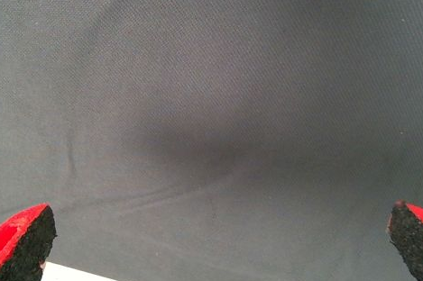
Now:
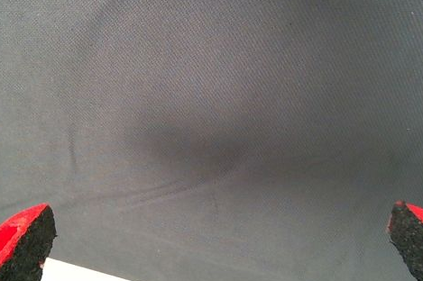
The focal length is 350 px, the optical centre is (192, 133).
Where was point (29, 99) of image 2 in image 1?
[28, 106]
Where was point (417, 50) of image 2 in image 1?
[408, 56]
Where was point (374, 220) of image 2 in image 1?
[370, 222]
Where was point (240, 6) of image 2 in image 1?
[234, 14]
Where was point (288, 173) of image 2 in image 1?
[284, 177]
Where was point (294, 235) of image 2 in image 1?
[291, 238]
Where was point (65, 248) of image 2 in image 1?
[64, 252]
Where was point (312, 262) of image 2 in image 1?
[309, 264]
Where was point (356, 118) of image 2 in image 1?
[350, 122]
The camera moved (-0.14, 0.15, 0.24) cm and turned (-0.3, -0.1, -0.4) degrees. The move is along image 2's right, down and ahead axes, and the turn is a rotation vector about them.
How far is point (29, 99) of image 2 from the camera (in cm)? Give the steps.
In image 1: (28, 106)
Lens distortion: small
With the camera's turn undone = (28, 106) rotated by (0.3, 0.1, 0.4) degrees = (29, 103)
Parallax in y = 103 - 99 = 4 px, too small to triangulate
Depth by eye: about 16.3 cm
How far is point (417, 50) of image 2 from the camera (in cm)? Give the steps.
In image 1: (408, 56)
Lens distortion: small
With the camera's turn undone = (408, 56) rotated by (0.3, 0.1, 0.4) degrees = (410, 56)
Parallax in x = 410 - 417 = -7 px, too small to triangulate
Depth by eye: about 13.7 cm
